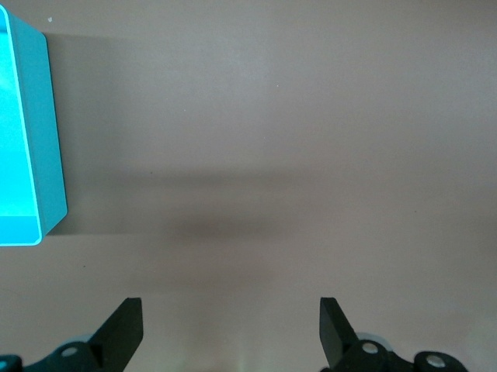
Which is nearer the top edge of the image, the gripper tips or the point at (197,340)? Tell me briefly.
The gripper tips are nearer the top of the image than the point at (197,340).
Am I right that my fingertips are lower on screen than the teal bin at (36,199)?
Yes.
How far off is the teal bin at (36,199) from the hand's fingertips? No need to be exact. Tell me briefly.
The teal bin at (36,199) lies roughly 40 centimetres from the fingertips.
